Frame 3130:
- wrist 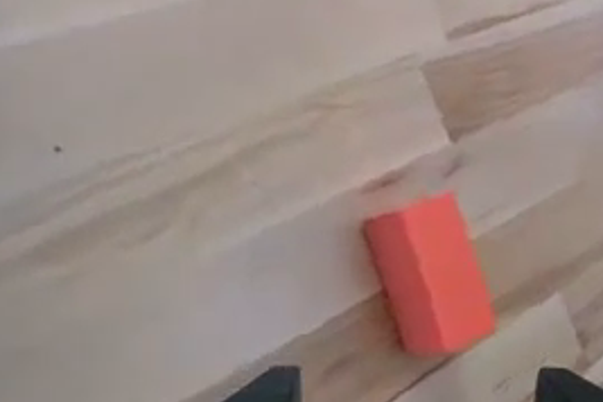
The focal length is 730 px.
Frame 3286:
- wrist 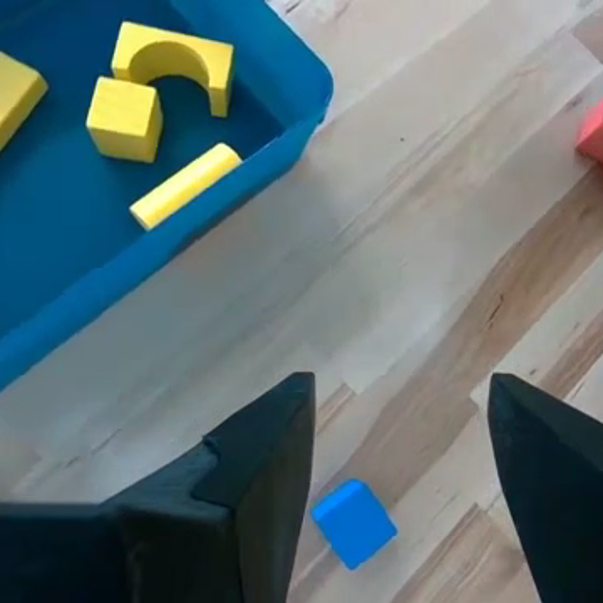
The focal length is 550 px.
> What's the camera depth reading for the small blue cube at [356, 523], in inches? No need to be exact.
~10 inches
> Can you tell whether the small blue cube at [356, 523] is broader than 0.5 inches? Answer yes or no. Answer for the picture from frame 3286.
Yes
